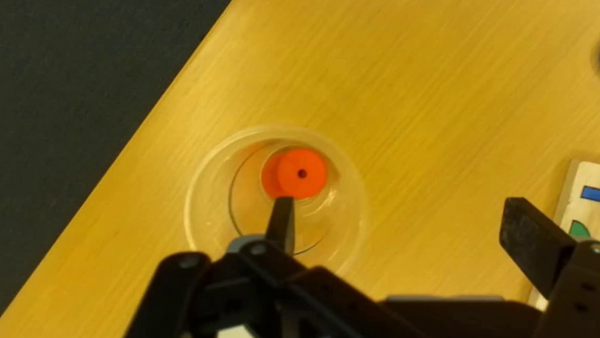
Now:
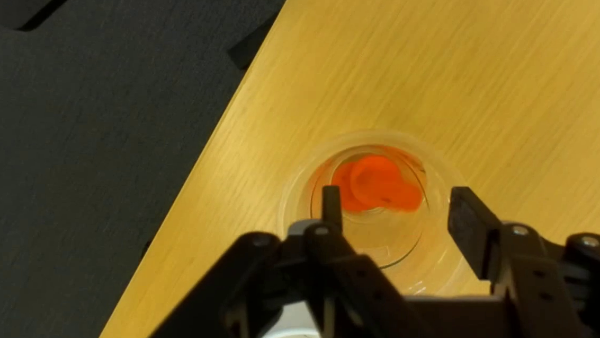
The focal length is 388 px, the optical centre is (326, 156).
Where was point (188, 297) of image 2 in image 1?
on the gripper
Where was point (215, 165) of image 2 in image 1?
[151, 141]
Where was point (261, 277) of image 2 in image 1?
on the gripper
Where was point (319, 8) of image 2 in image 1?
[268, 2]
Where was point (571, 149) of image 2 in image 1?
[486, 164]
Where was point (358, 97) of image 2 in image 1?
[298, 92]
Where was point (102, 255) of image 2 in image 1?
[45, 231]
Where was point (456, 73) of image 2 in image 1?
[390, 81]
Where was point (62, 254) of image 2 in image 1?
[2, 226]
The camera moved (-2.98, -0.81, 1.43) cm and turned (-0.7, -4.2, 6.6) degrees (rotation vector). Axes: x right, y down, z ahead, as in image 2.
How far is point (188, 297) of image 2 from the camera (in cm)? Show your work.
In image 1: it moves with the camera, so can't triangulate
Depth ≈ 9.4 cm
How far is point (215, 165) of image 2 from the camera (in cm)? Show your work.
In image 1: (151, 141)
Lens distortion: small
Without the rotation = (151, 141) rotated by (0.7, 4.2, -6.6) degrees = (183, 155)
Parallax in x = 183 − 215 = -32 px
Pixels from centre = 183 − 326 = -143 px
Depth = (focal length × move right − pixels from centre × move ahead) / parallax = (388 × (-2.98) − (-143) × 1.43) / (-32) = (-1156.24 − (-204.49)) / (-32) = -951.75 / (-32) = 29.7 cm
